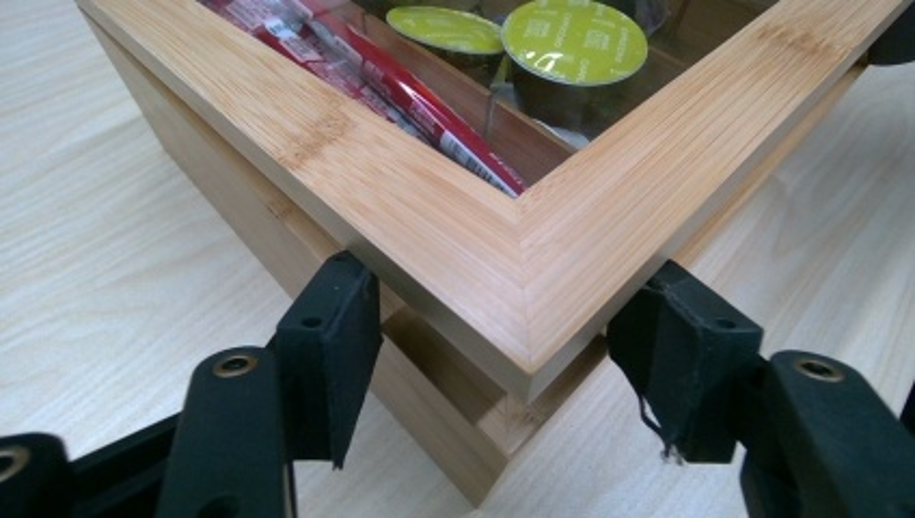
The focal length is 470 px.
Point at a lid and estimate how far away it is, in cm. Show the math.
Location: (572, 39)
Edges: (506, 43), (646, 43)
Size in pixels = 646 − 506 = 140 px
True size ≈ 5.1 cm
Distance from the camera = focal length × true size / size in pixels = 470 × 5.1 / 140 = 17.1 cm
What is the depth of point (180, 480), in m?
0.048
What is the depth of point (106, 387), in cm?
17.1
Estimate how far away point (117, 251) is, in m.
0.204
